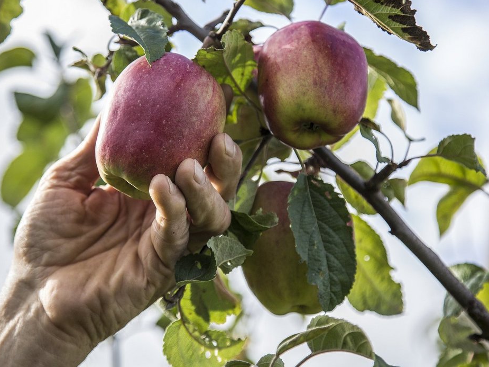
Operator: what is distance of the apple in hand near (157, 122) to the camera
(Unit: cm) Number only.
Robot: 53.2
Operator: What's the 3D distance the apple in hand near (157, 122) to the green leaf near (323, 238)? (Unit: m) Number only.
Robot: 0.123
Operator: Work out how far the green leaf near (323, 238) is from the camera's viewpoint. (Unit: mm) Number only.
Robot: 574
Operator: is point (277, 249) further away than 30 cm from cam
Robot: Yes.
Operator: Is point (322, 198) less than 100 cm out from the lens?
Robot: Yes.
